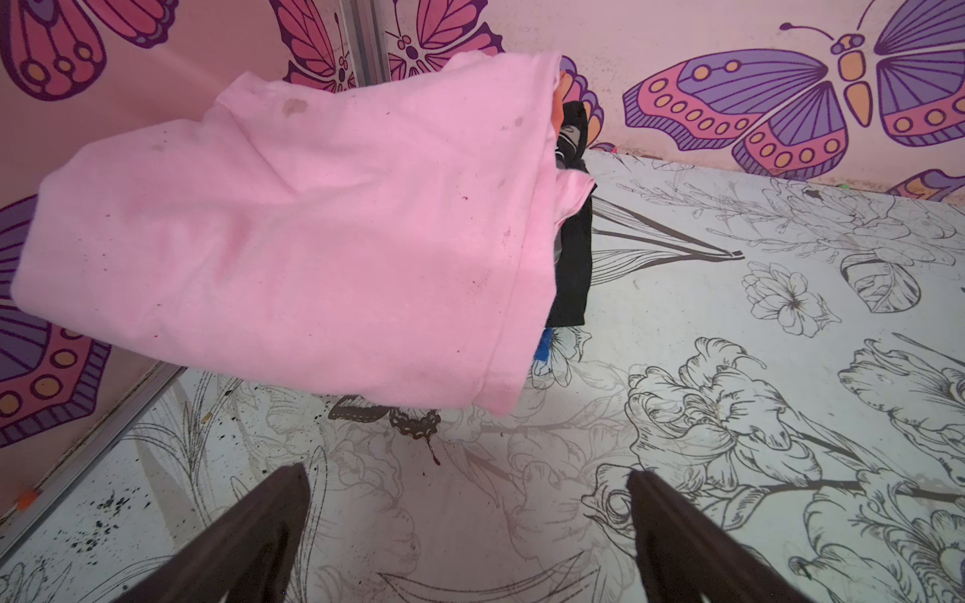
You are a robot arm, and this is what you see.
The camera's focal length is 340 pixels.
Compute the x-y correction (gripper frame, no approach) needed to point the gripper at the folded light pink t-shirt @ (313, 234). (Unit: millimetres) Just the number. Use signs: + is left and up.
[73, 39]
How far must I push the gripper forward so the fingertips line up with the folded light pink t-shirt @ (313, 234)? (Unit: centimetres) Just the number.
9.5
